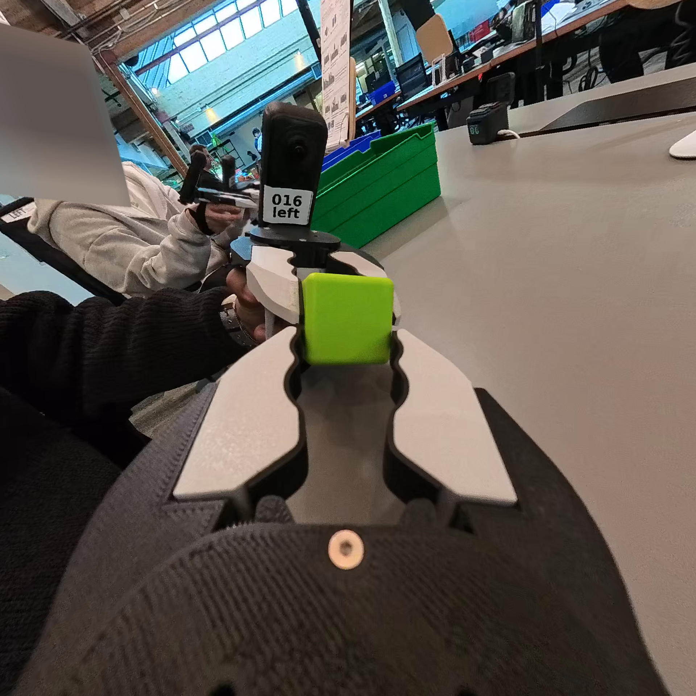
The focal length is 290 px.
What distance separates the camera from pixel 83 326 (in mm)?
326

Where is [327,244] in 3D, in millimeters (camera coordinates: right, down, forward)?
(-16, -80, 225)

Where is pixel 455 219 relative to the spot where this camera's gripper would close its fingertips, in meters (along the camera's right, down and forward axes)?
(0.148, -0.170, 0.258)

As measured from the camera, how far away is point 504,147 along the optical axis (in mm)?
525

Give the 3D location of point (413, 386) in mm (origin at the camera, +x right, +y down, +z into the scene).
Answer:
(21, 12, 94)

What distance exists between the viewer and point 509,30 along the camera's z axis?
1.711 metres

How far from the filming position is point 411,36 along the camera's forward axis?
4999 mm

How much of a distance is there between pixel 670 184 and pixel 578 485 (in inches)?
11.88

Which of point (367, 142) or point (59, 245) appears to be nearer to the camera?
point (367, 142)

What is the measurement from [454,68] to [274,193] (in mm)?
2944

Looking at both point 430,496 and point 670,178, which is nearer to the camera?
point 430,496

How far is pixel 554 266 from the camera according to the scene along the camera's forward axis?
0.822 ft

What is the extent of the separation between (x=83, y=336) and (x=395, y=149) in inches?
18.25

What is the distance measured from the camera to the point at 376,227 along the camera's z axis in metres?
0.472

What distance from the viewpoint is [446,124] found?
281.6 cm

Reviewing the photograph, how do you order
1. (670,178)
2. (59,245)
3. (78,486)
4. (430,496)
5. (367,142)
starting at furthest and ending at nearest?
(59,245), (367,142), (670,178), (78,486), (430,496)

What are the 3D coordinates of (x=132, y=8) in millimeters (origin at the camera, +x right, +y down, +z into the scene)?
(-2953, -4655, 4008)

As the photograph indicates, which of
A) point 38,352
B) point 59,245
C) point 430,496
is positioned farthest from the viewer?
point 59,245

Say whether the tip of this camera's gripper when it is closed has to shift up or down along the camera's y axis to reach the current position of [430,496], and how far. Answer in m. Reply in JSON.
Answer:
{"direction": "down", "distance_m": 0.041}

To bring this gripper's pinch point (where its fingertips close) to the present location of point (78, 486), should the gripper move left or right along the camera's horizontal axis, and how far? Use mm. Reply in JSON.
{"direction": "left", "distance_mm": 214}

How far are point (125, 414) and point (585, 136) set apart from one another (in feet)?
2.352

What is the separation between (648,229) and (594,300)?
0.093 metres

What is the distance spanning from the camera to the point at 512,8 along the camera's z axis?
1.647m

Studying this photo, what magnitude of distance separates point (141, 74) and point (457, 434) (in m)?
7.447

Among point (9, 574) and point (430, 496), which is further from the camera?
point (9, 574)

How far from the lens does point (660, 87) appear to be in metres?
0.414

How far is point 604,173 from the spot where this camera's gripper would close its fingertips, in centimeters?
37.9
